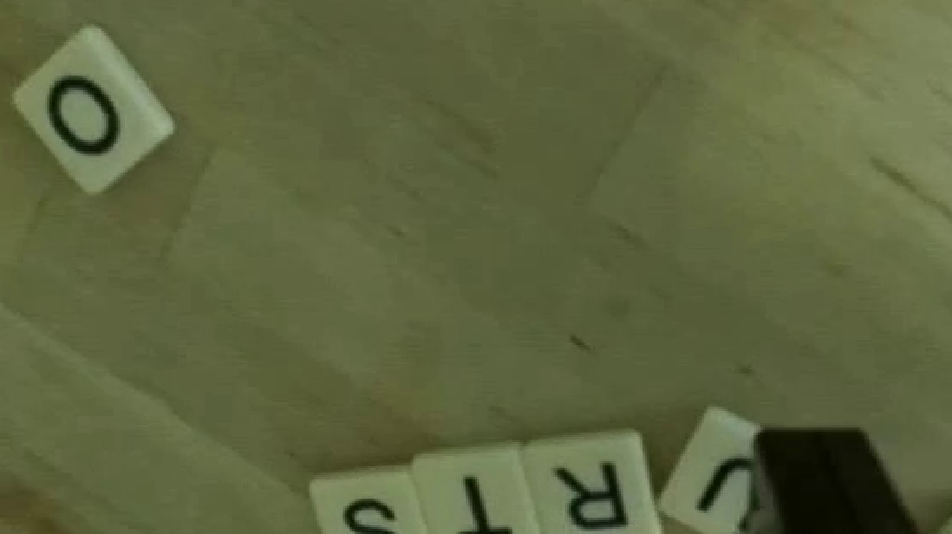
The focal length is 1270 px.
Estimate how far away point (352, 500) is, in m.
0.205
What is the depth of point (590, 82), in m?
0.174
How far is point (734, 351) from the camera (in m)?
0.185
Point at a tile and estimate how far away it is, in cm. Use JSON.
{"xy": [91, 110], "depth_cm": 18.8}
